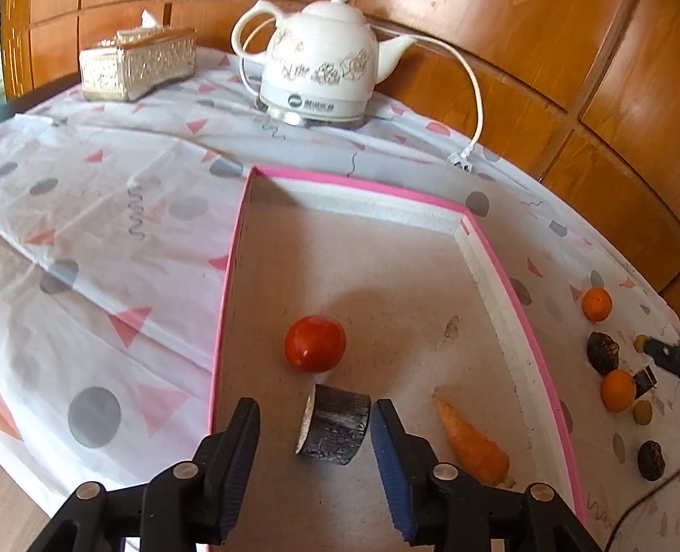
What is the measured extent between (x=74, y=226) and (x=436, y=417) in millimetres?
277

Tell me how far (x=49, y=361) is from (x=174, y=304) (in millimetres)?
81

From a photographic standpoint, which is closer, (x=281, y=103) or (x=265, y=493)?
(x=265, y=493)

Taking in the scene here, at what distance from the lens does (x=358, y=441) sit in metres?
0.12

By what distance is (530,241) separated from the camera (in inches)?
13.95

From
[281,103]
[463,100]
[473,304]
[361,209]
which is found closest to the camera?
[473,304]

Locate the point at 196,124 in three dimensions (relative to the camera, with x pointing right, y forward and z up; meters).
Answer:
(-0.159, 0.333, 0.180)

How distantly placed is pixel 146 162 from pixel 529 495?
1.119ft

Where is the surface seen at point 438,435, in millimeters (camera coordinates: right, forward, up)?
(54, 158, -83)

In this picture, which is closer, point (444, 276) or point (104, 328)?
point (104, 328)

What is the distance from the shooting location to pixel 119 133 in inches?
11.44

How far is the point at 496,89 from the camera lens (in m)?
0.41

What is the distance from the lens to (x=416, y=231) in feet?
0.91

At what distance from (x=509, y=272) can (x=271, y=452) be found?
0.862 feet

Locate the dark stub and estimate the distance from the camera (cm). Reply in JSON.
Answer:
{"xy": [334, 425], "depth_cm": 11.9}

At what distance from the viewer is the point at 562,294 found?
1.033 feet

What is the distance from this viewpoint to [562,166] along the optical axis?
0.44 metres

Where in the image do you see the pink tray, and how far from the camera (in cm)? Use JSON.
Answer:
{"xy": [492, 264], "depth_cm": 24.0}

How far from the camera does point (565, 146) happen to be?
417 millimetres
